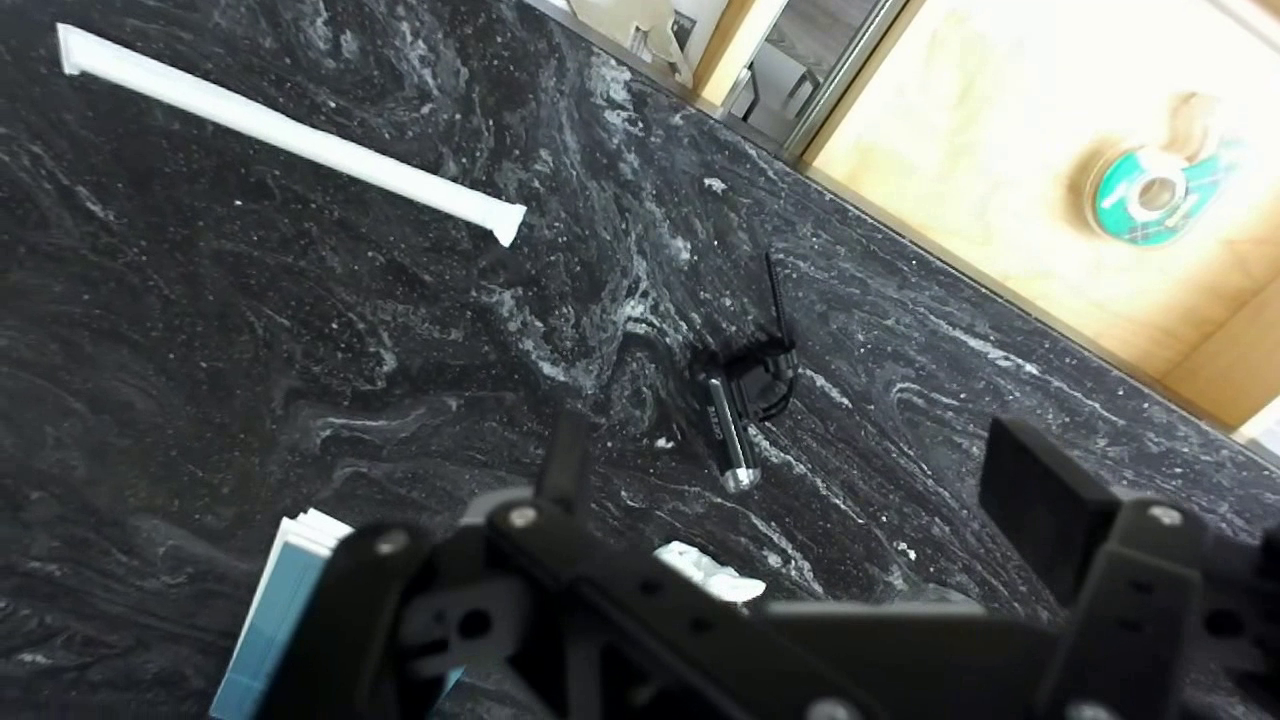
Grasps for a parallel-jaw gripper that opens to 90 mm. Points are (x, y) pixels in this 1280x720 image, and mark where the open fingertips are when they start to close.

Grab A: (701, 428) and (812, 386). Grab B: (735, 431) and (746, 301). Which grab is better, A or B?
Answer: A

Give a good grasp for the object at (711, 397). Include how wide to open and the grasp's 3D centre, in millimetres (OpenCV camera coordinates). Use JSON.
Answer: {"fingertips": [[700, 433], [815, 367]], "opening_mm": 78, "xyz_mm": [63, 22, 420]}

